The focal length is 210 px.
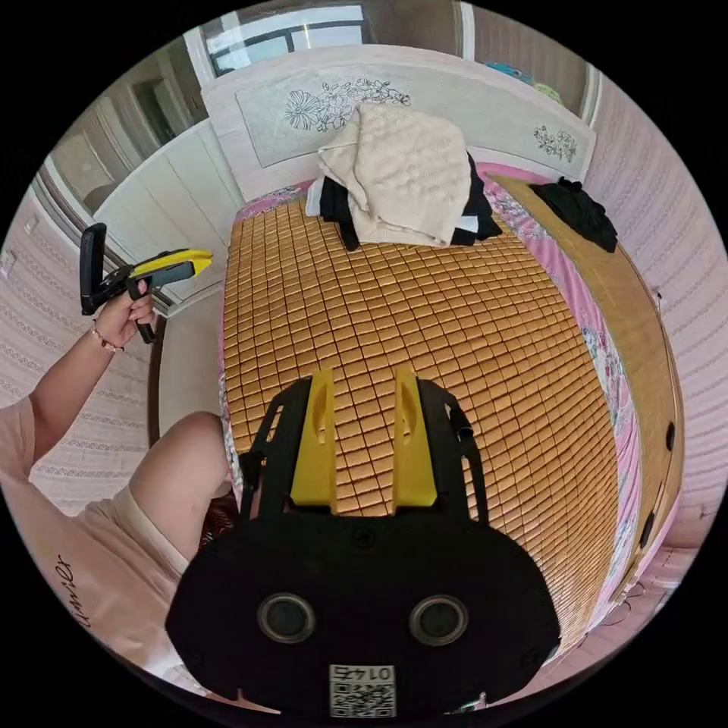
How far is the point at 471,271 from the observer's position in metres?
0.405

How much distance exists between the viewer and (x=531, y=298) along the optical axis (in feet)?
1.266

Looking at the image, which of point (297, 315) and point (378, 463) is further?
point (297, 315)

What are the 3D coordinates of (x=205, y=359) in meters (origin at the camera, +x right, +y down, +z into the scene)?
(-0.903, -0.072, 1.002)

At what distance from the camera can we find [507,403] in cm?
33.1

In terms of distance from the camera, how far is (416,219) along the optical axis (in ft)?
1.028

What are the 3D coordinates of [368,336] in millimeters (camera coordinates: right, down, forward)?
(5, -64, 372)

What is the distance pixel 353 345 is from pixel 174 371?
1316 millimetres

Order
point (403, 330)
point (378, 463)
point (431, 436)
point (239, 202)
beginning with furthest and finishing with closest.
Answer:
point (239, 202), point (403, 330), point (378, 463), point (431, 436)

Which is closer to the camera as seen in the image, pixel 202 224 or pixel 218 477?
pixel 218 477

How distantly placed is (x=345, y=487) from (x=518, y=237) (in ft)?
2.460

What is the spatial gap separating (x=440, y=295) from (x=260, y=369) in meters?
0.373

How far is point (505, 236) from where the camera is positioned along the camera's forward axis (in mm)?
442

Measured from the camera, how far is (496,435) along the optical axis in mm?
319

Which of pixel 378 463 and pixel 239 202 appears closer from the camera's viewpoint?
pixel 378 463

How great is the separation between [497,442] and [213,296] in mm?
1541

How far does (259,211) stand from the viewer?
51.4 cm

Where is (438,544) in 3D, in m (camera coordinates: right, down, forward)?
(0.019, 0.044, 0.042)

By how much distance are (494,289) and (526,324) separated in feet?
0.340

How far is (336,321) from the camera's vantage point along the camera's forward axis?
0.384 meters

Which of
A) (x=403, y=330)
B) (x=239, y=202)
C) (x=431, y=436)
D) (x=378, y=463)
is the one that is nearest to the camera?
(x=431, y=436)

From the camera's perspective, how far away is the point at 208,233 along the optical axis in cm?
74.2

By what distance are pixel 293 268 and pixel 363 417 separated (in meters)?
0.354
